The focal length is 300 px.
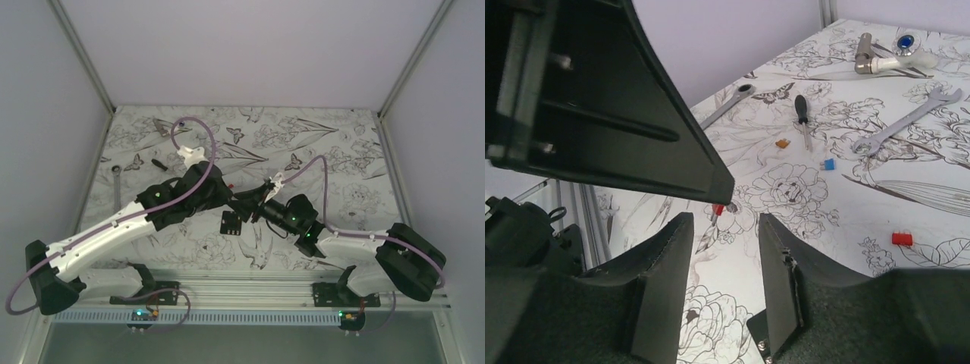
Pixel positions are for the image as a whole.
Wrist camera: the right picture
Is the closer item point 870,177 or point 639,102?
point 639,102

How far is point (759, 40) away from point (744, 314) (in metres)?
0.63

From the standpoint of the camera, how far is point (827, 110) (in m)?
0.51

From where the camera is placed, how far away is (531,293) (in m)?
0.03

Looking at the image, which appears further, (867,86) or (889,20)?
(889,20)

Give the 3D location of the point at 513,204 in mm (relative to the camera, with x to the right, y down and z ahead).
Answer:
(-268, 26, 365)

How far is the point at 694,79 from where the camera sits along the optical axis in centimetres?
69.6

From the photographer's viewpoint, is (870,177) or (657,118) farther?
(870,177)

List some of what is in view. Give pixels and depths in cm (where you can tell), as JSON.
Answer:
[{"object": "fuse box", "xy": [759, 333], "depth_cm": 29.4}, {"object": "screwdriver", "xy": [802, 114], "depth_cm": 50.5}, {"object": "red fuse", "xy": [717, 208]}]

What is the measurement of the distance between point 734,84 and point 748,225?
0.40 metres

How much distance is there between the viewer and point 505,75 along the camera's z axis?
0.292ft

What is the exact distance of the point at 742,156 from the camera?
49.8cm

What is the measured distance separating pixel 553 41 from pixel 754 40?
0.69m

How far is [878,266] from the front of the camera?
11.97 inches

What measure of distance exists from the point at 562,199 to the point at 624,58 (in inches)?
22.08

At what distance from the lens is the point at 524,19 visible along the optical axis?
8.9 cm

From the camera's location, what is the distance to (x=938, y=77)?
0.47 meters

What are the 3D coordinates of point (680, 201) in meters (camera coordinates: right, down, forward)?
(-0.079, 0.029, 0.472)
